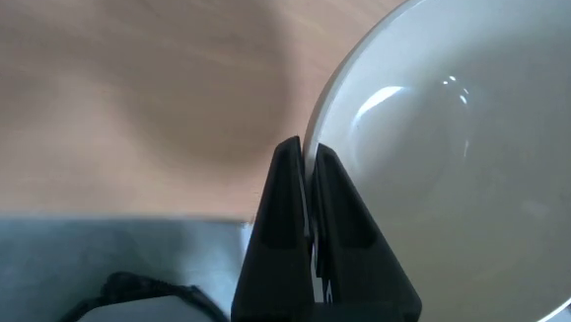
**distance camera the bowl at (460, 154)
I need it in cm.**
17.4 cm

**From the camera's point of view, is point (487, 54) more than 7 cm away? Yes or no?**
yes

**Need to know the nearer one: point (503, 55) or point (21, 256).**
point (503, 55)

